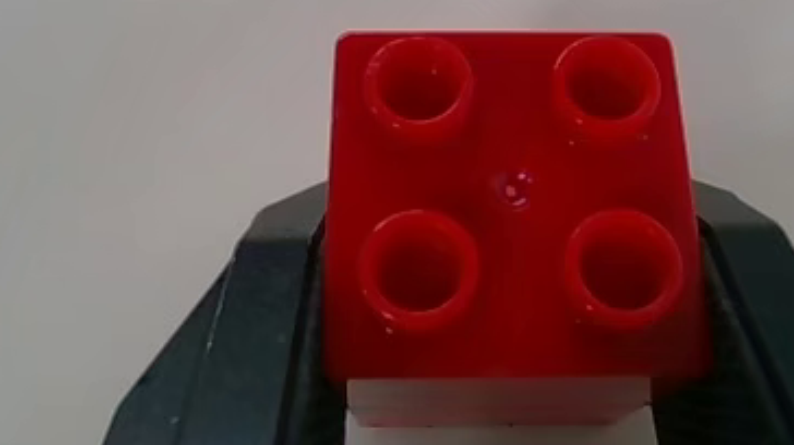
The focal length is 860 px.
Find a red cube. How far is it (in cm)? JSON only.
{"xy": [515, 219], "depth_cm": 7.2}
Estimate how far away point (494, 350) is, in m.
0.068
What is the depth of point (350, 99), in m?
0.077
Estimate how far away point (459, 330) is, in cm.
6.9
